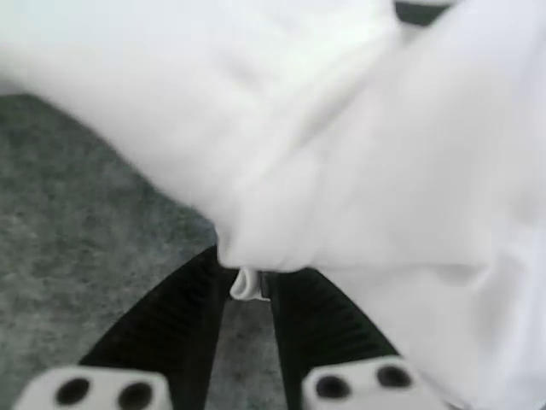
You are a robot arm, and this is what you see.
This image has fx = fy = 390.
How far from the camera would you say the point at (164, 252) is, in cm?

roughly 11.5 cm

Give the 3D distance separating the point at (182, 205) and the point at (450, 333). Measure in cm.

roughly 10.3 cm

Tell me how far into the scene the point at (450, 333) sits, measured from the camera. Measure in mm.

roughly 137 mm

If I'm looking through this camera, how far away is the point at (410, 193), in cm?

roughly 11.9 cm

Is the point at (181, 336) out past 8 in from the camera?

no

